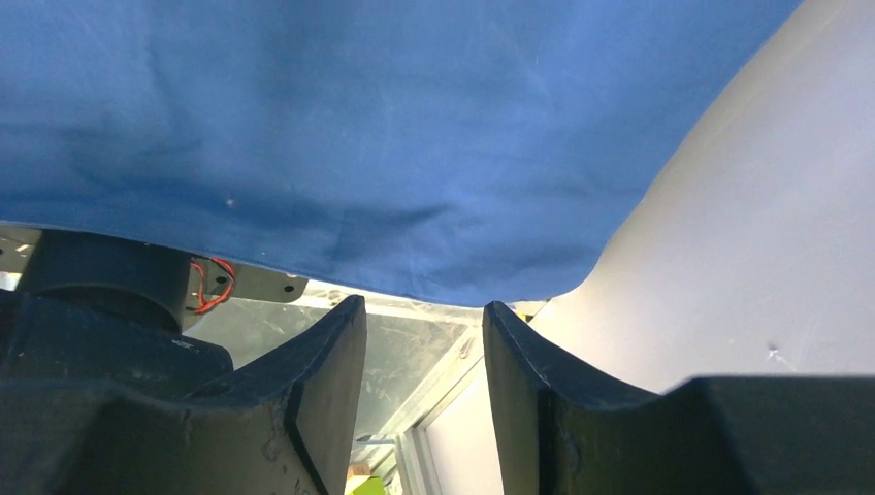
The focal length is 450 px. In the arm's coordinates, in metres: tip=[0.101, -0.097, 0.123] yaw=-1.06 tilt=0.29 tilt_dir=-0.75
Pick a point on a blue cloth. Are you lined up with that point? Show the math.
Blue cloth: pixel (396, 146)
Going straight down, the gripper lands at: (365, 138)
Offset right in the picture ≈ 0.017 m
Offset up in the picture ≈ -0.007 m
Picture right, in the arm's axes = (cos(yaw), sin(yaw)) = (cos(-1.06), sin(-1.06)) = (0.489, -0.872)
Picture up, in the arm's axes = (-sin(yaw), cos(yaw)) = (0.872, 0.489)
Move = offset right × picture right + offset up × picture up = 0.017 × (0.489, -0.872) + (-0.007) × (0.872, 0.489) = (0.002, -0.018) m
New position = tip + move = (0.101, -0.097) + (0.002, -0.018) = (0.103, -0.115) m
Length of the move = √(0.002² + (-0.018)²) = 0.018 m
Lined up (within 0.02 m)? 0.018 < 0.02, so yes
